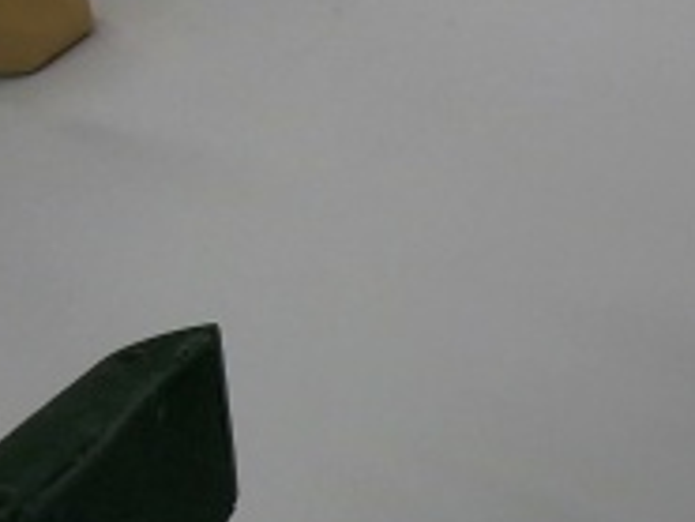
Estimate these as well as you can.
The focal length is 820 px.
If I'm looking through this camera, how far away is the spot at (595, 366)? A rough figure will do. 9 inches
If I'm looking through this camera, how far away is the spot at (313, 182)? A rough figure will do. 12 inches
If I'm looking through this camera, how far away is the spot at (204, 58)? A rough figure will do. 16 inches
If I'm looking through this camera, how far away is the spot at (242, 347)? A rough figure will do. 10 inches
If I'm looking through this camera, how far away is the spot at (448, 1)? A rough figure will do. 16 inches
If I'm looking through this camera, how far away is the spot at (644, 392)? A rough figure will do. 8 inches
